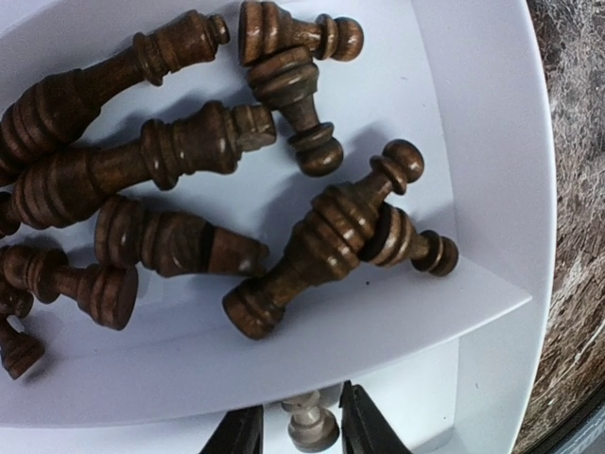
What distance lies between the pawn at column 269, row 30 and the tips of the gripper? 100 millimeters.
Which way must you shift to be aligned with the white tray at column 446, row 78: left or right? Right.
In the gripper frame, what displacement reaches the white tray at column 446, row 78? Right by 36 millimeters, up by 93 millimeters, forward by 17 millimeters.
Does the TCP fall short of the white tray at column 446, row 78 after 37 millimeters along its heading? No.
